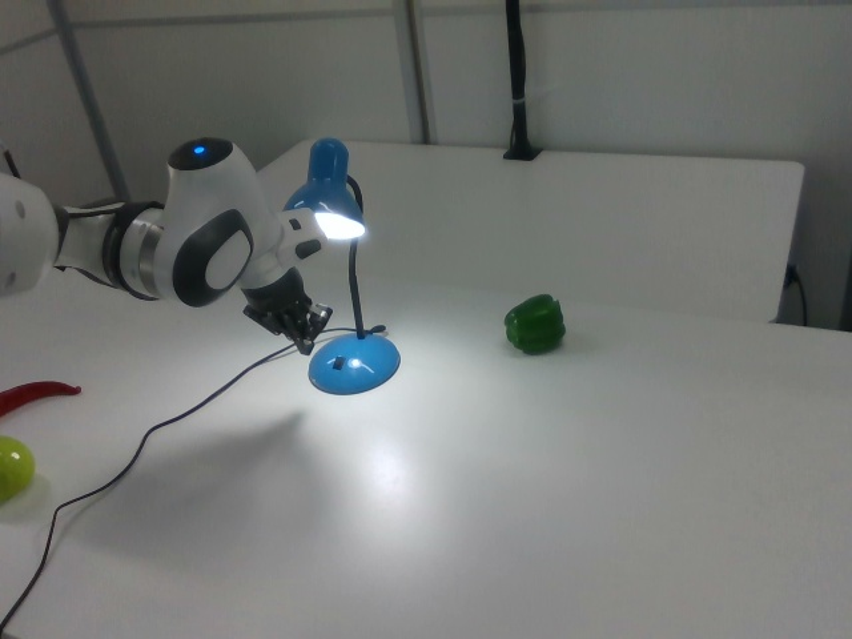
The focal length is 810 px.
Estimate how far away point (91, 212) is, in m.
0.87
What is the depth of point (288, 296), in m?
1.00
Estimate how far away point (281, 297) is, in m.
1.00
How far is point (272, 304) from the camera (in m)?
1.00
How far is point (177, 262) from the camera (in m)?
0.82
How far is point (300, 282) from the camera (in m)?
1.02
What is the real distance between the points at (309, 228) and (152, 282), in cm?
20.8
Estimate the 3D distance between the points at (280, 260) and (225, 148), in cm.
15.1
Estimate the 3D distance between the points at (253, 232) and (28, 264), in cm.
29.7
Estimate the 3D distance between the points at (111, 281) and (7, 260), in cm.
25.4
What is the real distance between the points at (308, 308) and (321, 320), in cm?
2.3
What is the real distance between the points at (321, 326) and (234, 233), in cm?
22.3
